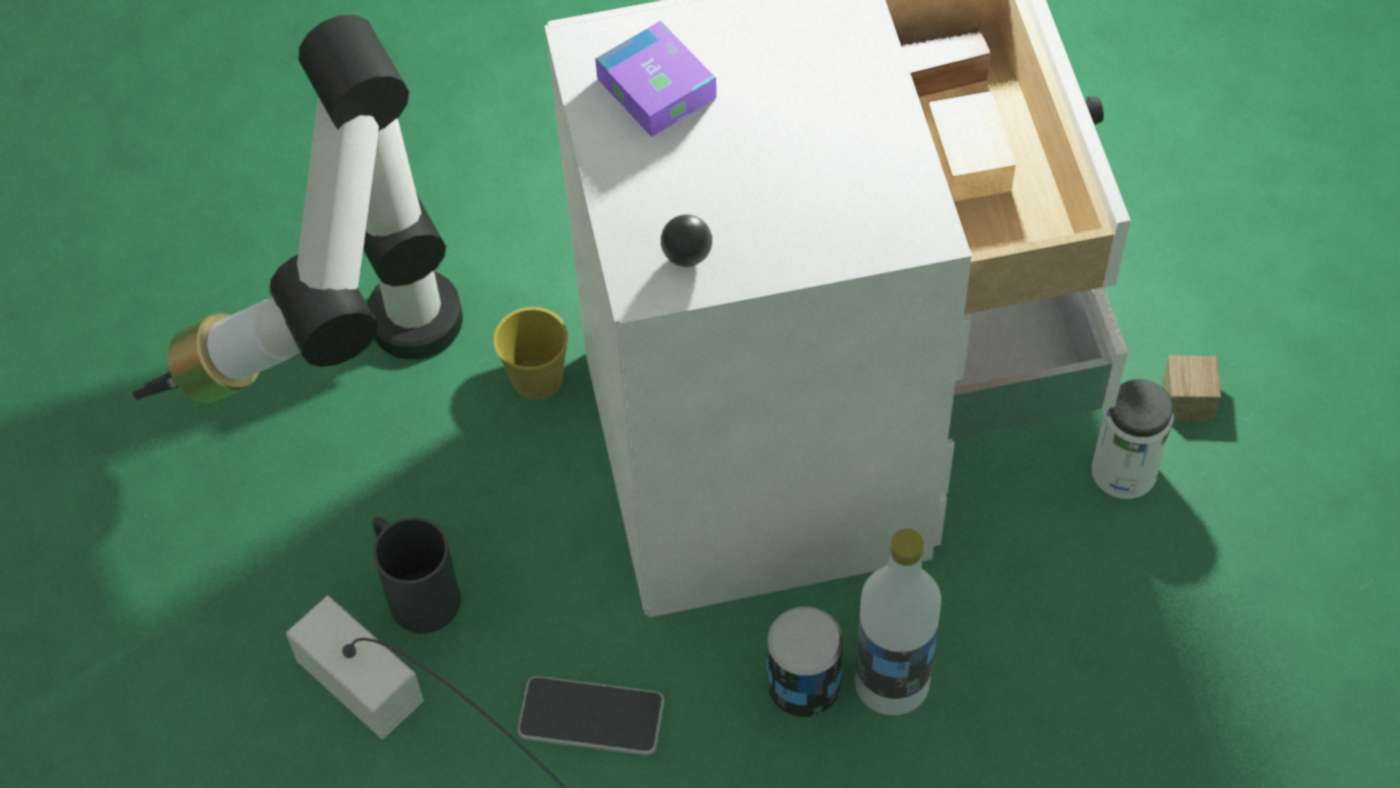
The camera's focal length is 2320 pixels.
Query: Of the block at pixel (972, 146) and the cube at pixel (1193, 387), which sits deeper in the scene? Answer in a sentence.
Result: The cube, it's more distant.
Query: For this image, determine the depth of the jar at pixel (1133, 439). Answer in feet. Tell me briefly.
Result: Around 7.8 ft.
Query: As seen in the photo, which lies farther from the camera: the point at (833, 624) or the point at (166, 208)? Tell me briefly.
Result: Farther: the point at (166, 208)
